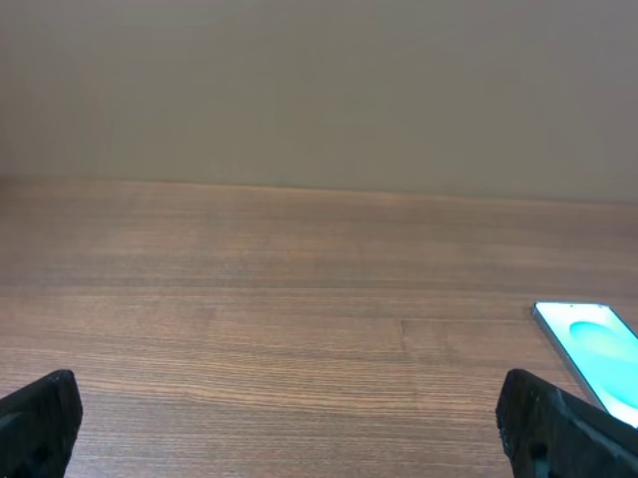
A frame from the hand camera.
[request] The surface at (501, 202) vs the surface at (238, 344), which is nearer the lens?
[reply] surface at (238, 344)
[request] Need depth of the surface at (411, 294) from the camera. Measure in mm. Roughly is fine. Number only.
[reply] 424
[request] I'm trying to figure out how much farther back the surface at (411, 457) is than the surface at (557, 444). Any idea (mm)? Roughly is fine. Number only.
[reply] 195
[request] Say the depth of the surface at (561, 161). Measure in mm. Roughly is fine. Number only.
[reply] 622
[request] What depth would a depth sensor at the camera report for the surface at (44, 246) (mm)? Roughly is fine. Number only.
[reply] 463
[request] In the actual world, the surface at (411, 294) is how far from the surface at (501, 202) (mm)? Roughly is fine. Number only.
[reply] 285
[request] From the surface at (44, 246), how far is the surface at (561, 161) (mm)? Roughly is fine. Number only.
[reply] 677
